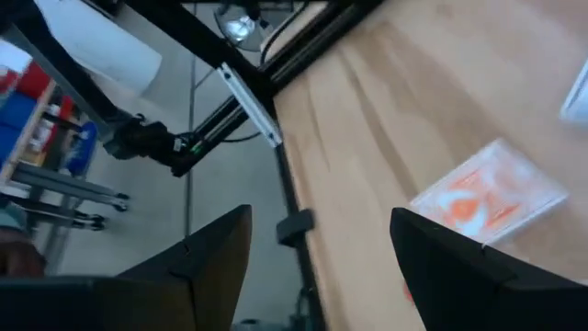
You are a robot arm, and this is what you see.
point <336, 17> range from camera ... 19 in.
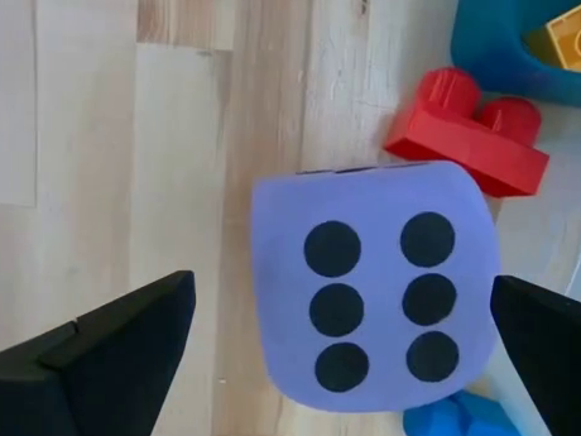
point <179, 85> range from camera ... 8 in.
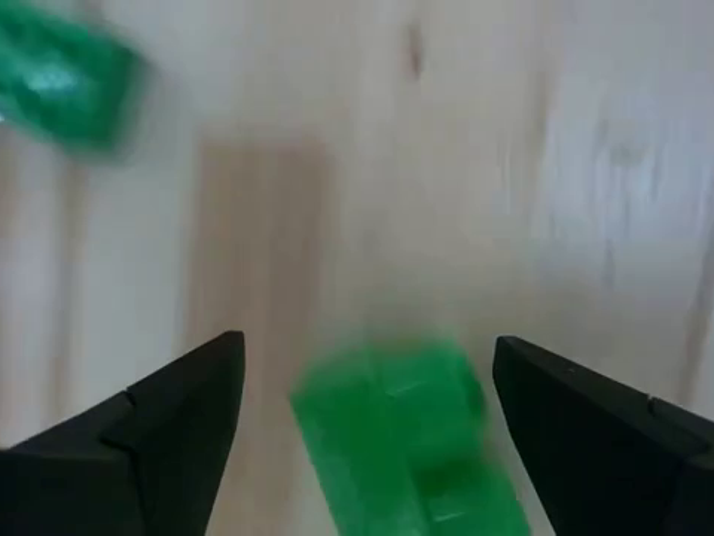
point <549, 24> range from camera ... 5 in.
